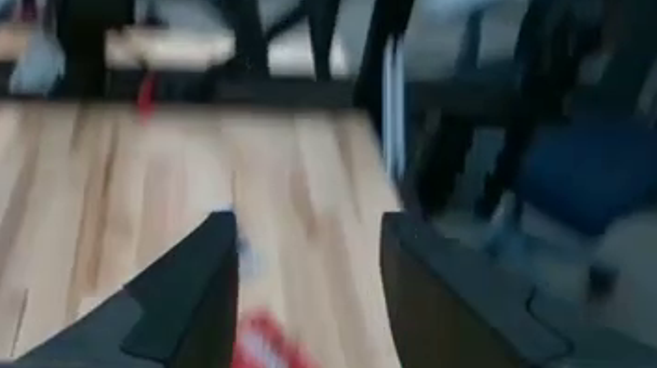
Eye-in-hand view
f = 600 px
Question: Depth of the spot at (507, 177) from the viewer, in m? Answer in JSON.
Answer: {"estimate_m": 0.888}

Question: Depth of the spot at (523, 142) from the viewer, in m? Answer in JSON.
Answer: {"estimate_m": 0.852}

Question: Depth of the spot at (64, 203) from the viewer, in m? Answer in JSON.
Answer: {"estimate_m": 0.583}

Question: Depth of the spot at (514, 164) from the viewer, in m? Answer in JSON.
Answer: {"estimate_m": 0.874}

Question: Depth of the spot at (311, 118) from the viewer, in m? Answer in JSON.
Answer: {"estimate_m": 0.764}

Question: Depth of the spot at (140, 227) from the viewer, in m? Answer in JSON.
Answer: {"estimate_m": 0.578}

